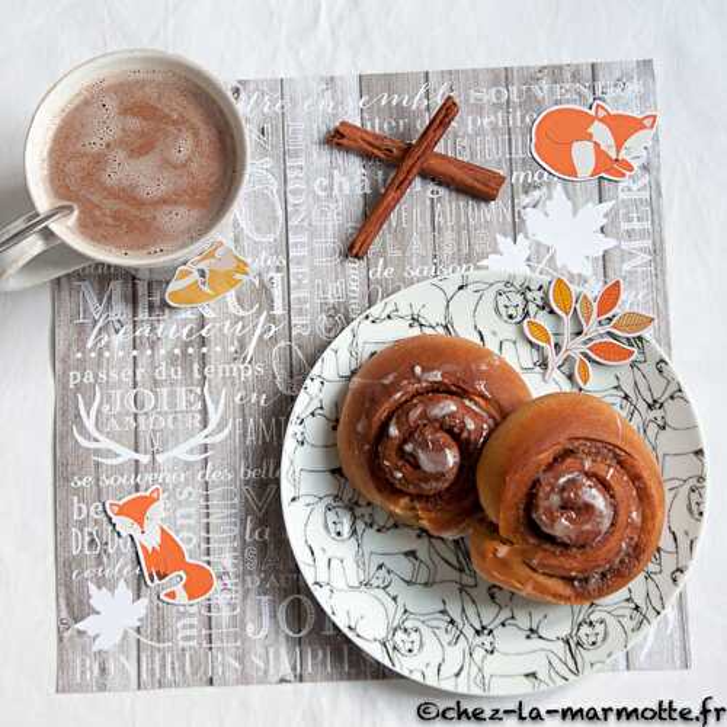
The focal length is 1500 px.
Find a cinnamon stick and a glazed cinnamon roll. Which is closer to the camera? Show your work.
Cinnamon stick: at (431, 165), depth ≈ 75.3 cm
Glazed cinnamon roll: at (566, 502), depth ≈ 66.4 cm
Depths: 66.4 < 75.3
Answer: glazed cinnamon roll
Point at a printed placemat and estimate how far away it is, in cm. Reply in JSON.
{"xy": [268, 340], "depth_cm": 75.6}
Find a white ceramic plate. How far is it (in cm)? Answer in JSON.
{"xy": [438, 573], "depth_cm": 73.3}
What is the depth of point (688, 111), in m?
0.765
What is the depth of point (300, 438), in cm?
72.8
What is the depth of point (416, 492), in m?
0.685
